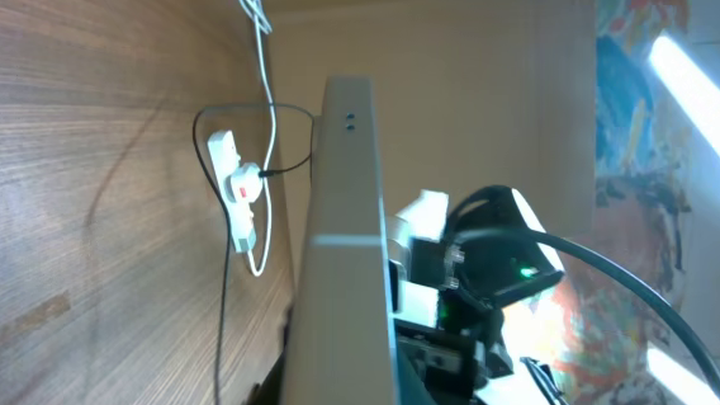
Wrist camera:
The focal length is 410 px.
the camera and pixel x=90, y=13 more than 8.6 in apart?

Yes

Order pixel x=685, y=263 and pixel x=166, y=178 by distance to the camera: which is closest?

Pixel x=166, y=178

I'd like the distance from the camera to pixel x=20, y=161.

10.8 in

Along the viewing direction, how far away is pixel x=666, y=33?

95.4 in

